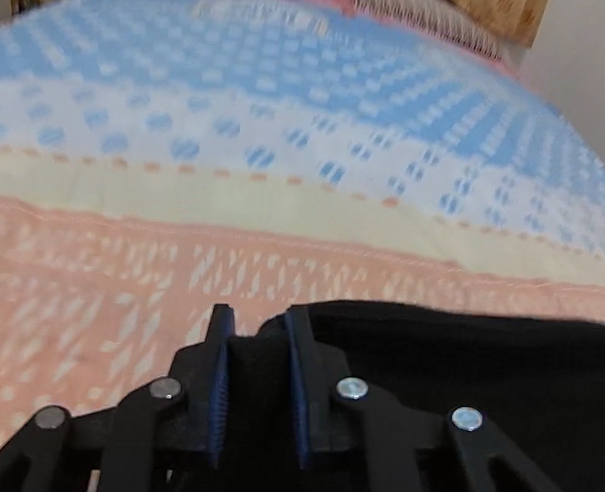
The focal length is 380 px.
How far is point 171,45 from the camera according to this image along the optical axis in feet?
1.72

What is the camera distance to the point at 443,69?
0.84 m

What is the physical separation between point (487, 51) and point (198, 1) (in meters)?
1.13

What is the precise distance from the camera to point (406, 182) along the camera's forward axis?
0.41m

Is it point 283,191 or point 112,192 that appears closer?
point 112,192

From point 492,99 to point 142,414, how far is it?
0.97 meters

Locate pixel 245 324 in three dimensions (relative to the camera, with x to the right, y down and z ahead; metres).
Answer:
(-0.037, 0.053, 0.247)

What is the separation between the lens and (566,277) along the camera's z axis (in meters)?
0.38

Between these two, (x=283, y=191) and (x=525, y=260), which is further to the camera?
(x=525, y=260)

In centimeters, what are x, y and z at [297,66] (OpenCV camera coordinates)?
(-0.2, -28.9, 56.6)

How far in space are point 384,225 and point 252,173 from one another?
132 mm

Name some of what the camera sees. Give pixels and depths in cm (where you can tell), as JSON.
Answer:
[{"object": "black pants", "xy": [505, 392]}, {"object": "patterned bedspread", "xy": [158, 181], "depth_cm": 31.1}]

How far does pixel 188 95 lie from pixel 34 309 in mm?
315

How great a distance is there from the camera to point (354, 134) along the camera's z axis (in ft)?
1.45

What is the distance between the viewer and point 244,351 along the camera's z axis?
0.10 m

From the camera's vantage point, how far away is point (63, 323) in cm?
20.2

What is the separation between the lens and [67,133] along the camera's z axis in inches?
12.52

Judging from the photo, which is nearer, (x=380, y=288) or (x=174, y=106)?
(x=380, y=288)
